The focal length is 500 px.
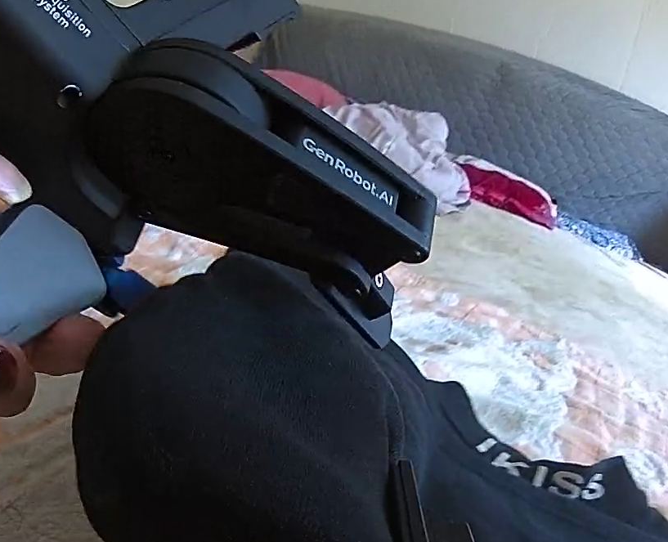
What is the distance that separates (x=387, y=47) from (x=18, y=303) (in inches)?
86.50

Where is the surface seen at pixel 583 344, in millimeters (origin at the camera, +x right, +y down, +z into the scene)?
(310, 84, 567)

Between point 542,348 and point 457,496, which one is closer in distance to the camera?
point 457,496

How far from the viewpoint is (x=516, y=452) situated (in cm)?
28.9

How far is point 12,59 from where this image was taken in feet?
0.239

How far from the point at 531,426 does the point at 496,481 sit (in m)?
0.107

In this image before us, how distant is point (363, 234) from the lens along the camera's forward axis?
0.121m

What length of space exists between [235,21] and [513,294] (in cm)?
62.6

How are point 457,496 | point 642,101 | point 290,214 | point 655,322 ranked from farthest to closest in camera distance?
point 642,101
point 655,322
point 457,496
point 290,214

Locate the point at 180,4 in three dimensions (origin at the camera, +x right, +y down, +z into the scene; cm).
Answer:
(-4.2, -7.4, 11.9)

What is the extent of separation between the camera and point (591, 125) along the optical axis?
1.750 metres

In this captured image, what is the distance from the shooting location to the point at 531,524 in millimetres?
218

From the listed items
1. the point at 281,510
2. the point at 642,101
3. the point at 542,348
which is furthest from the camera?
the point at 642,101

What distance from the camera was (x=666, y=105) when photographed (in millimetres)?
1763

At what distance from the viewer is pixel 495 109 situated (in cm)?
188.5

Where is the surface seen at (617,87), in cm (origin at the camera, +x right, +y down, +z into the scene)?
(120.5, -85.2, 184.6)

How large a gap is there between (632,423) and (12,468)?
19.05 inches

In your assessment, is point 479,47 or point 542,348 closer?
point 542,348

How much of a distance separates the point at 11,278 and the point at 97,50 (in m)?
0.052

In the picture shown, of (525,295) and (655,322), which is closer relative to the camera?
(525,295)

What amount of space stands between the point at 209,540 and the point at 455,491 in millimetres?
182

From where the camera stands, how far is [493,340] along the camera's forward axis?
1.581ft

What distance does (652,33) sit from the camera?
172.2 cm
